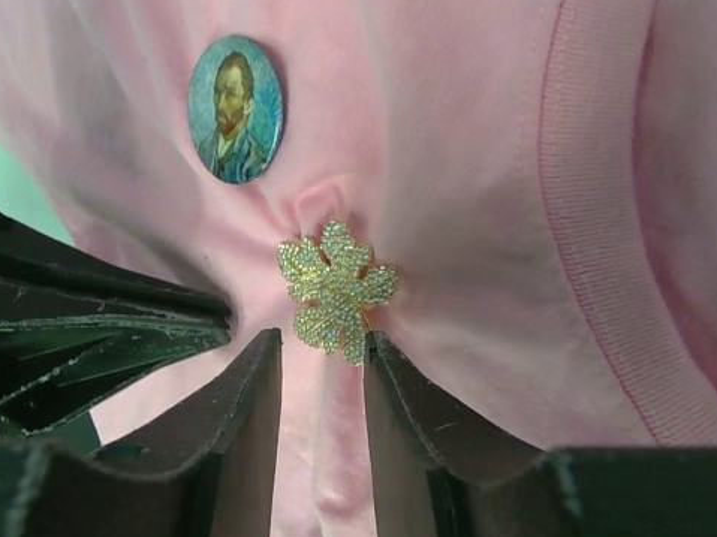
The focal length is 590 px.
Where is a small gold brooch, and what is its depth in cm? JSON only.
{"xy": [336, 281], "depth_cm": 17.0}
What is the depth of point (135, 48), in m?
0.213
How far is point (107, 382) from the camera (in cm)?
21.6
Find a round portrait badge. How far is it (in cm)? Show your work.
Location: (235, 102)
Endpoints: (236, 36), (236, 183)
Span in the image = 183 - 36 = 147 px
True span: about 4.4 cm
Distance from the camera = focal length * true span / span in the image = 590 * 4.4 / 147 = 17.7 cm
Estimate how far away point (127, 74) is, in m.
0.222
